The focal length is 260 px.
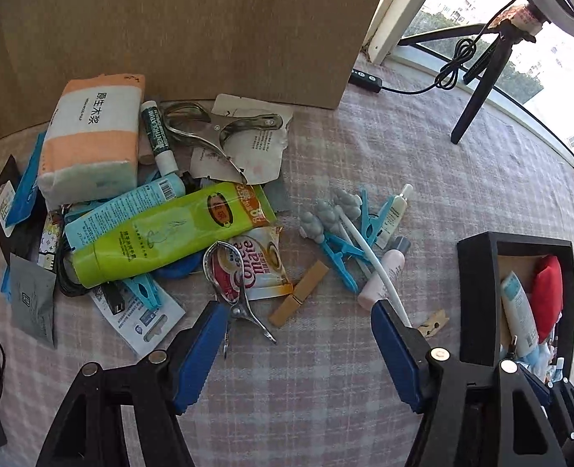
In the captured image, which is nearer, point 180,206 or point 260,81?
point 180,206

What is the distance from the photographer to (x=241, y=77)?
0.649ft

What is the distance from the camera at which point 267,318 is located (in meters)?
0.181

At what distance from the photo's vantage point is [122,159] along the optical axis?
0.139m

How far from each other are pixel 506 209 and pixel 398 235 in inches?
8.48

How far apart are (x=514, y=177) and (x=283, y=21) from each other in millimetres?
400

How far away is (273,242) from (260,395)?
0.118m

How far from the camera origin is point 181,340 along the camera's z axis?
0.262 ft

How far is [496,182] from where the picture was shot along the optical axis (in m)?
0.267

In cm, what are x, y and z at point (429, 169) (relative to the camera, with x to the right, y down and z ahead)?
(15.6, -7.1, 24.3)

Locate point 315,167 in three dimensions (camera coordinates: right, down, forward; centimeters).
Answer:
(2.5, -5.8, 21.9)

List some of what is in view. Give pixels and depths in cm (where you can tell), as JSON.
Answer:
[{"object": "tissue pack", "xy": [92, 136], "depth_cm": 12.9}, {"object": "black cable", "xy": [2, 372]}, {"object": "brown board", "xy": [179, 24]}, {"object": "green tube", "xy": [167, 232], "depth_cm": 15.9}, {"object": "wooden peg", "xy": [300, 293], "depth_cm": 18.0}, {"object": "metal clip", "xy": [238, 299], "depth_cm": 17.6}]

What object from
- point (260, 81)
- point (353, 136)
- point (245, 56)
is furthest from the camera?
point (353, 136)

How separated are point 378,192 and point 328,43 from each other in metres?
0.143

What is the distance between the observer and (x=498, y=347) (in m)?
0.157

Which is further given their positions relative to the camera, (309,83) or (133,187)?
(309,83)

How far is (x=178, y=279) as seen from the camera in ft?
0.582

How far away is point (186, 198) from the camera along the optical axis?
172mm
